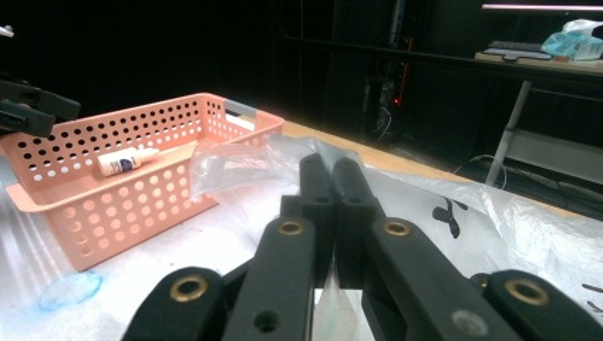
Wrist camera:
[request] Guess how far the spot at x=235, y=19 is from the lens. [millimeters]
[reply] 1456 mm or so.
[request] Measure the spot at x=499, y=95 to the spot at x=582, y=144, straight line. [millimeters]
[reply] Looks like 385 mm.
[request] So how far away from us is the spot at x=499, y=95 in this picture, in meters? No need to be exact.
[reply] I'd estimate 1.46 m.
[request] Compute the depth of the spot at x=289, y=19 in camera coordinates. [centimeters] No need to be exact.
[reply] I'd say 147 cm.
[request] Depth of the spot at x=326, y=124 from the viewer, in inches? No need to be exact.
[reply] About 61 in from the camera.
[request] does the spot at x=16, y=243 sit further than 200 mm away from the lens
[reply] Yes.
